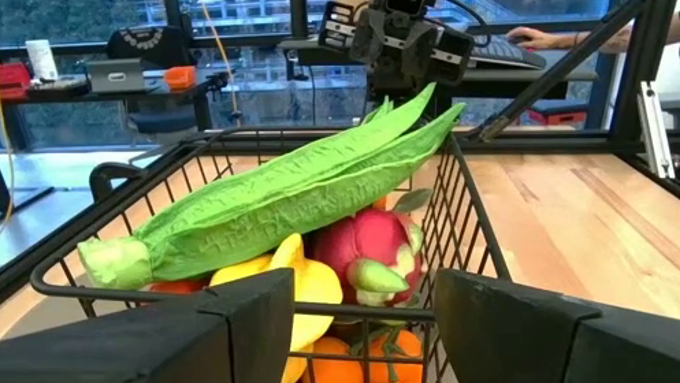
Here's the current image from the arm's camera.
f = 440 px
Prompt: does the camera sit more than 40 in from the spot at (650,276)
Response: no

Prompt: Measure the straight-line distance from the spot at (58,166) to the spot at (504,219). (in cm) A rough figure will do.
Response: 359 cm

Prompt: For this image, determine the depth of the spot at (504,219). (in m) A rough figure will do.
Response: 0.56 m

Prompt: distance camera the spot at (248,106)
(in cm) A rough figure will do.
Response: 320 cm

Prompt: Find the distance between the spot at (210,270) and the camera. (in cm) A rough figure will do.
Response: 25 cm

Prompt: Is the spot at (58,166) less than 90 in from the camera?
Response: no

